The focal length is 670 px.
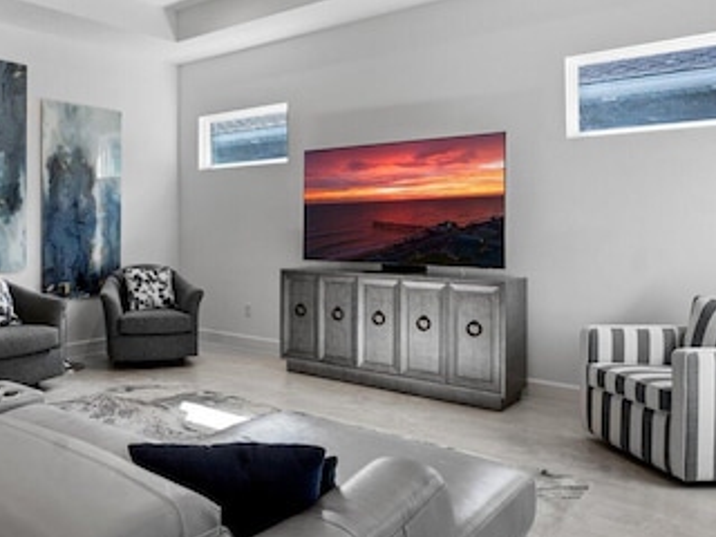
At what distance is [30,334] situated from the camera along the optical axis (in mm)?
4397

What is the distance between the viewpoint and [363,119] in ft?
18.6

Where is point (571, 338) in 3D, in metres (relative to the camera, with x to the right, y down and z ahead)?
(1.37, 0.44, 4.98)

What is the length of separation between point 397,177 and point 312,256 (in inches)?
38.9

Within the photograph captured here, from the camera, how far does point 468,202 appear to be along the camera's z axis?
4990 millimetres

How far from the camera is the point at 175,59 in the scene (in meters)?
6.51

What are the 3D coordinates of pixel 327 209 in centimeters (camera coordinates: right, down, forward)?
(-27, -50, 560)

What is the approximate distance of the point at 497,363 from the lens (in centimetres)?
464

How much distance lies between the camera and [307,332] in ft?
17.8

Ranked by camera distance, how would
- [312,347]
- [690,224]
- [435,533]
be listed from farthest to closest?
[312,347], [690,224], [435,533]

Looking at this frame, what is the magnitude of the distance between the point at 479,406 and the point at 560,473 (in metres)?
1.13

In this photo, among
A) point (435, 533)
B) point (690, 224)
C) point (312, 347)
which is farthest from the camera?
point (312, 347)

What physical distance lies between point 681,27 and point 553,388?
2.42m

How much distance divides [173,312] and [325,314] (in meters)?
1.29

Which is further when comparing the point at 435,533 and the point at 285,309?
the point at 285,309

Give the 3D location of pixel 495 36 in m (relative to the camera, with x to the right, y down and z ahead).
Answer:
(0.96, -1.69, 5.05)

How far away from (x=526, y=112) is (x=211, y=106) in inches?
120

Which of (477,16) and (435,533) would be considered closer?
(435,533)

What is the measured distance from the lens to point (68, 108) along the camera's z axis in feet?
18.1

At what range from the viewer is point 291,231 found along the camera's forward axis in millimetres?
6077

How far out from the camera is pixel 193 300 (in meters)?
5.64

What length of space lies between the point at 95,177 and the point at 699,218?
4592 millimetres

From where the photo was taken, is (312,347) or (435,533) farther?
(312,347)
